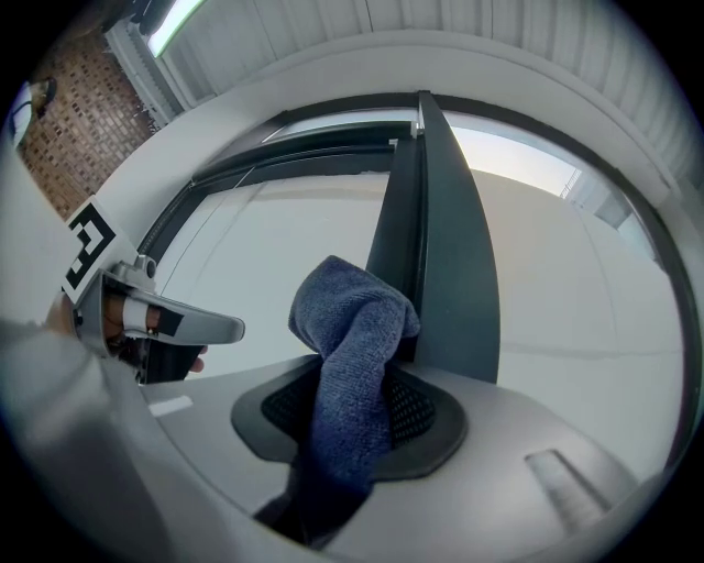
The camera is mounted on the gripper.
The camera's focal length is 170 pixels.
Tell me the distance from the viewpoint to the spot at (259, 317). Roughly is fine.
Roughly 23 centimetres.
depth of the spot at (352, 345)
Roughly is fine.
Roughly 8 centimetres.
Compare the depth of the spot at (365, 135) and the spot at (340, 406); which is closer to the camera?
The spot at (340, 406).
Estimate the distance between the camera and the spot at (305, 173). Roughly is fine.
Roughly 37 centimetres.
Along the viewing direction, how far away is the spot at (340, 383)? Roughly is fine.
Roughly 8 centimetres.
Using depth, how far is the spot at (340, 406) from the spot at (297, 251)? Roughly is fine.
Roughly 25 centimetres.
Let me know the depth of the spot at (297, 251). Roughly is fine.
Roughly 28 centimetres.
